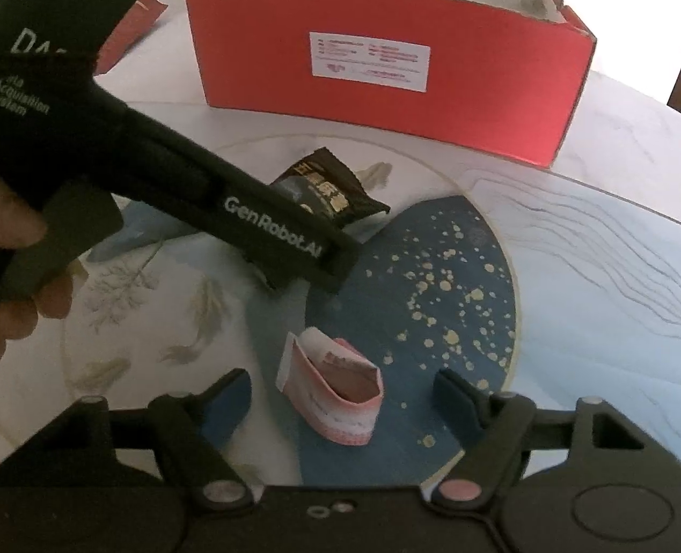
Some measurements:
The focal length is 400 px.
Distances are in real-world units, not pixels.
[INFO] pixel x=213, y=28 distance from pixel x=33, y=215: 23 cm
[INFO] pixel x=330, y=66 distance from pixel x=197, y=26: 11 cm
[INFO] pixel x=585, y=493 distance from pixel x=561, y=190: 24 cm
[INFO] pixel x=213, y=28 minus pixel x=585, y=493 depth: 19 cm
